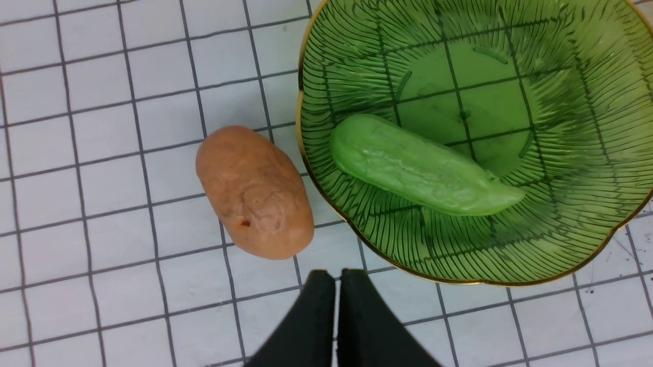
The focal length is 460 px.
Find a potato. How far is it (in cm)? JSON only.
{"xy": [250, 179], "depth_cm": 27.5}
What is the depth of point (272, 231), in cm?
27.7
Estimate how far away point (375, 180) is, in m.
0.301
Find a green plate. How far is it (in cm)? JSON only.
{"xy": [513, 78], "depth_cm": 34.8}
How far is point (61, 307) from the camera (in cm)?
32.4
